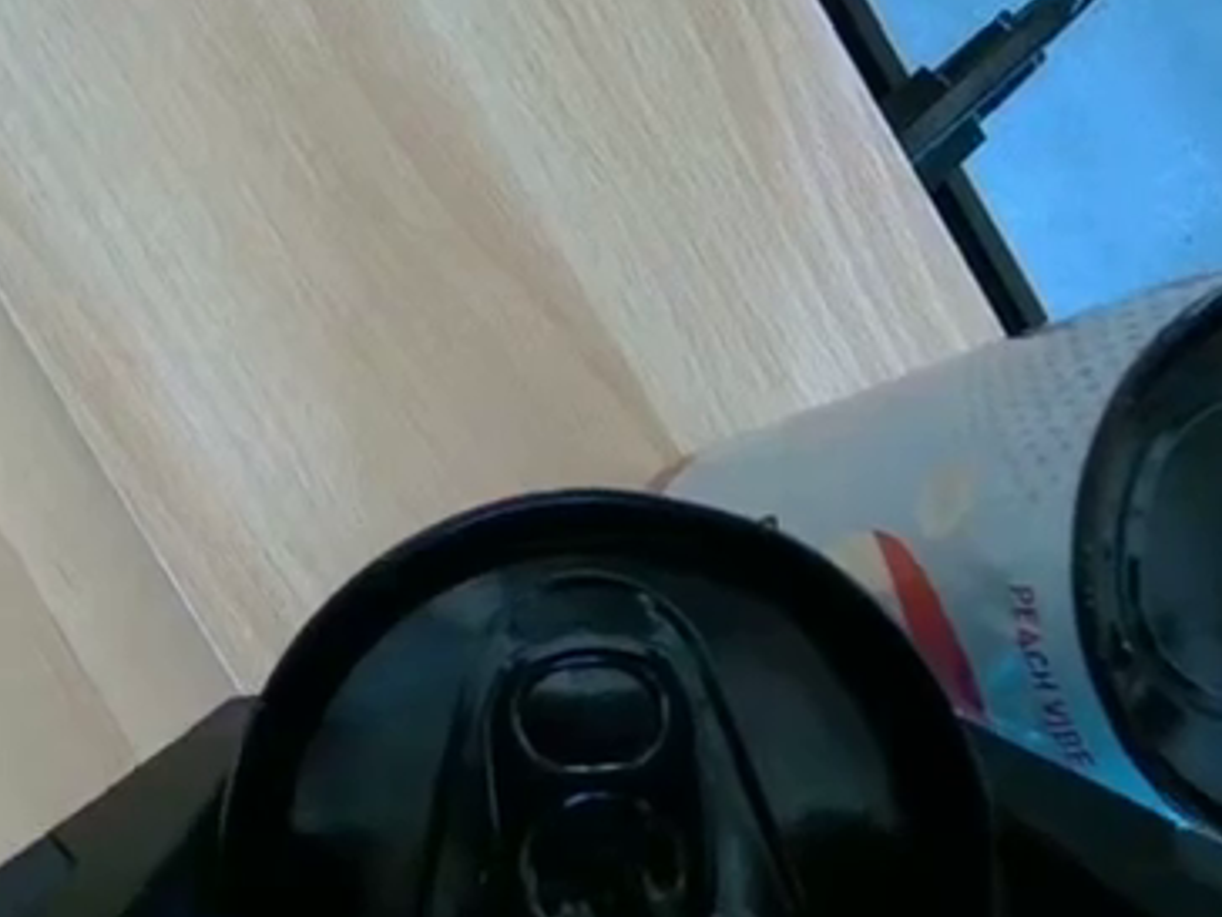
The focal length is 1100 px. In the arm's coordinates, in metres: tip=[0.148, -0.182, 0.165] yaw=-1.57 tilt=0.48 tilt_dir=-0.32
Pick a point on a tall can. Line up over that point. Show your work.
Tall can: pixel (609, 814)
Where the gripper would land: (568, 767)
Error right in the image: about -0.003 m
Error up in the image: about -0.002 m
Image right, in the arm's axes = (cos(yaw), sin(yaw)) = (cos(-1.57), sin(-1.57)) = (0.001, -1.000)
Image up, in the arm's axes = (-sin(yaw), cos(yaw)) = (1.000, 0.001)
Move = error right * image right + error up * image up = -0.003 * (0.001, -1.000) + (-0.002) * (1.000, 0.001) = (-0.002, 0.003) m
Goal = tip + move = (0.148, -0.182) + (-0.002, 0.003) = (0.146, -0.179) m
Length of the move = sqrt((-0.002)^2 + 0.003^2) = 0.004 m
Lined up before the move (within 0.02 m)? 0.004 < 0.02, so yes
